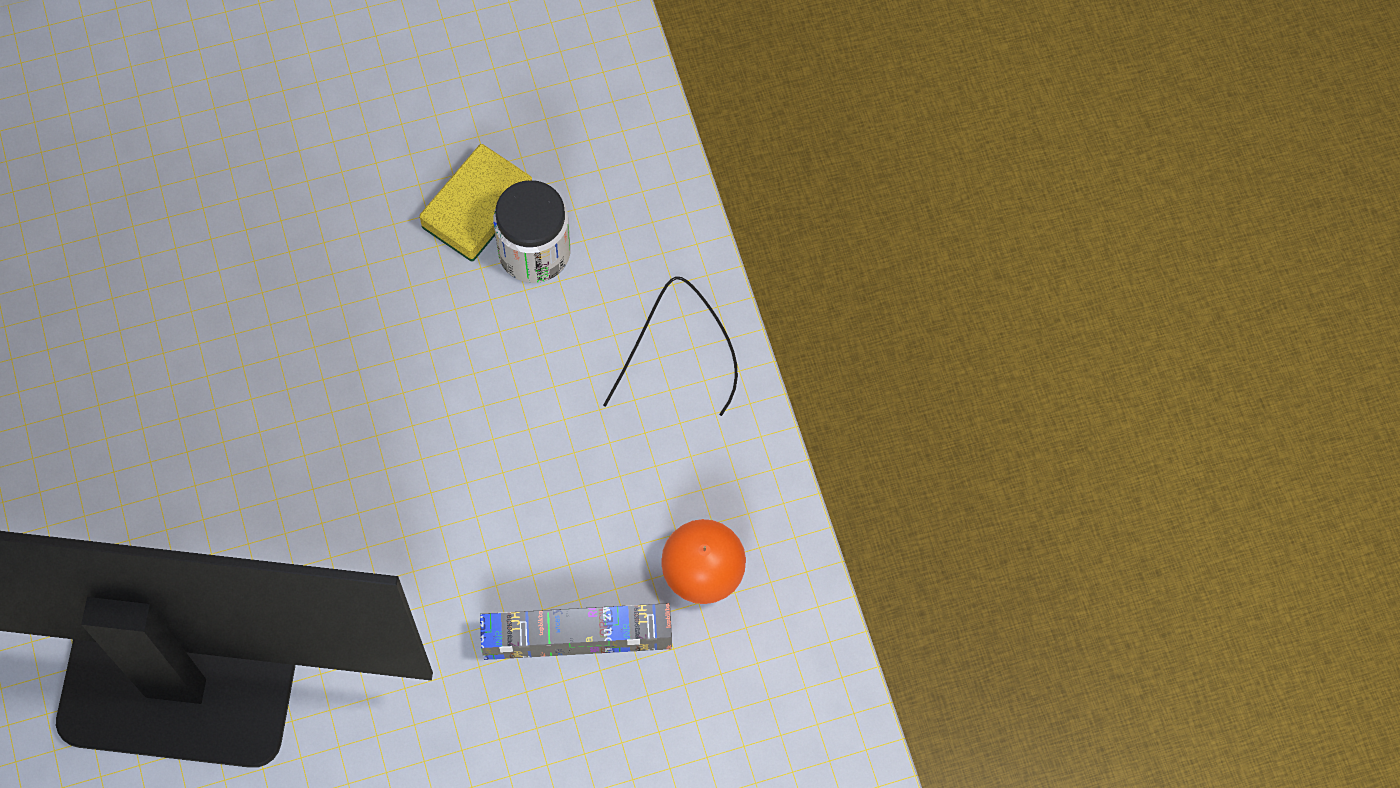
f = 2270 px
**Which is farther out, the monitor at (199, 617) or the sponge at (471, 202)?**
Probably the sponge.

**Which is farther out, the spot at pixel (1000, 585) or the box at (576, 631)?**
Probably the spot at pixel (1000, 585).

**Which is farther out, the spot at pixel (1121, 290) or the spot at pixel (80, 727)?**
Probably the spot at pixel (1121, 290).

